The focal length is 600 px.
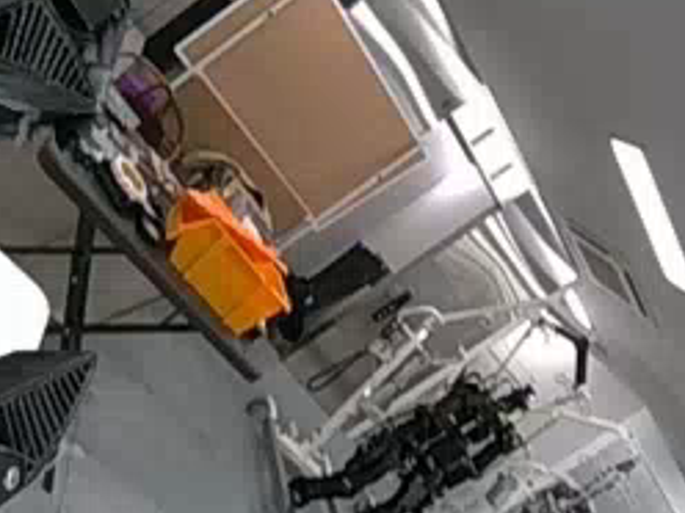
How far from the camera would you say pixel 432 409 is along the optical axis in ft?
10.097

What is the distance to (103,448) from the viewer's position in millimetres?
2071

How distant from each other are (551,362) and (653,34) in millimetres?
3132

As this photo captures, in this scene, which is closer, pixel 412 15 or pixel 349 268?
pixel 412 15

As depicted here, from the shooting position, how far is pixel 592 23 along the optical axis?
10.893ft

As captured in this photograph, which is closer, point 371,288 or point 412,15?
point 412,15

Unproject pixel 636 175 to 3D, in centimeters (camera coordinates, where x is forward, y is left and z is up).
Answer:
(376.9, -178.3, 50.2)

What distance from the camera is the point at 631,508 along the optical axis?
253.08 inches

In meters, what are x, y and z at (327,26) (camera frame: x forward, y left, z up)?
(3.524, 0.095, 1.382)

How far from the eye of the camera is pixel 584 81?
147.48 inches

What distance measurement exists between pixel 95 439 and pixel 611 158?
3.534m

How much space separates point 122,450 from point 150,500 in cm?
20.2

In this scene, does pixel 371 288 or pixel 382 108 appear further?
pixel 371 288

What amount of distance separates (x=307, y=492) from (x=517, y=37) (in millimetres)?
3215

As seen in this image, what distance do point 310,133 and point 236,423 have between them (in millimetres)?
1790

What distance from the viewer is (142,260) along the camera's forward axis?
1.295m

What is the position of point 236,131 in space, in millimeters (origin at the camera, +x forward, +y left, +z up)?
(3577, 650, 765)

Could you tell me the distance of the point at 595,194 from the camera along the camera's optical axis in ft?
15.064

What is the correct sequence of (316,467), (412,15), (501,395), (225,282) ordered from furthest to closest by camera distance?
(412,15) > (316,467) > (501,395) > (225,282)

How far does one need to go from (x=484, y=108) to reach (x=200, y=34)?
92.70 inches

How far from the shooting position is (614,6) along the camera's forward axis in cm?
308.0

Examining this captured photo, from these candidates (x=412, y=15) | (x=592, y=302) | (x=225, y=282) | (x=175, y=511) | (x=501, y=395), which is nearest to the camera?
(x=225, y=282)

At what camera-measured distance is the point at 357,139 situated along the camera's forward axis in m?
3.837
